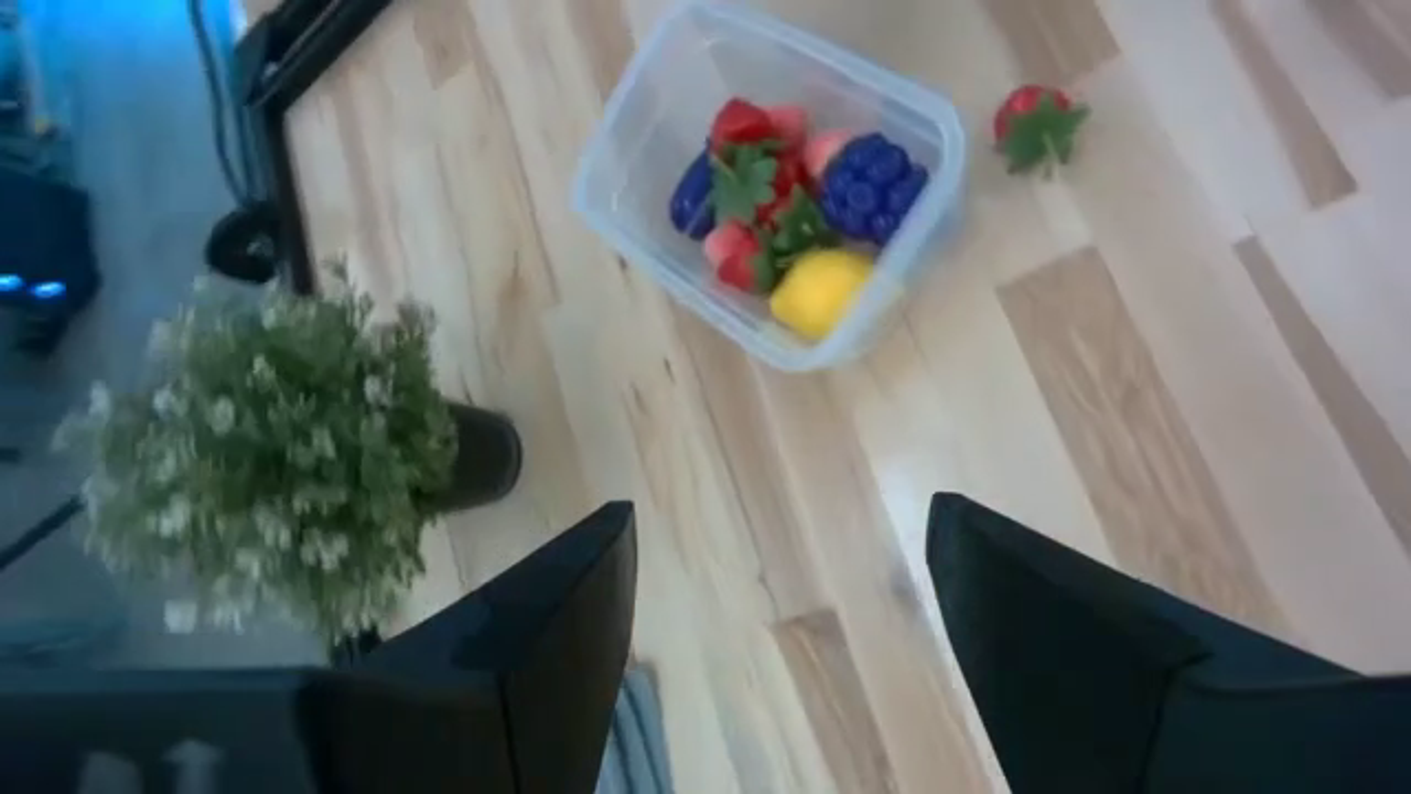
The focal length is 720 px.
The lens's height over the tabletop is 14 inches.
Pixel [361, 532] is 6 inches above the tabletop.
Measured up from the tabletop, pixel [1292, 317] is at 0 inches.
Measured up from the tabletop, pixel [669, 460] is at 0 inches.
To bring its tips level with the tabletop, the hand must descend 10 inches.
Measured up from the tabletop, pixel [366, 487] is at 6 inches.
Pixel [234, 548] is 7 inches above the tabletop.
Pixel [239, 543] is 7 inches above the tabletop.
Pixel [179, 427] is 8 inches above the tabletop.
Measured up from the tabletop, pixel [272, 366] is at 7 inches.
